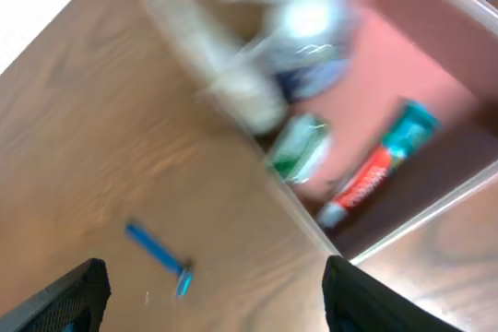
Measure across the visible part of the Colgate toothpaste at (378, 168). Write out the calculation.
Real size ≈ 14.4 cm
Edges: (335, 225), (425, 110)
Size in pixels = √((425 - 335)² + (225 - 110)²) = 146 px
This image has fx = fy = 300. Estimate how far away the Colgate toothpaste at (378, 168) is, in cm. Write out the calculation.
Depth = focal length · real size / size in pixels = 300 · 14.4 / 146 = 29.6 cm
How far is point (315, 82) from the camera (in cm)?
29.0
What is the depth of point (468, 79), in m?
0.27
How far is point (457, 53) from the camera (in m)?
0.26
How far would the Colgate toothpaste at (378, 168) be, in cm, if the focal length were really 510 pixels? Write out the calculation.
Depth = focal length · real size / size in pixels = 510 · 14.4 / 146 = 50.3 cm
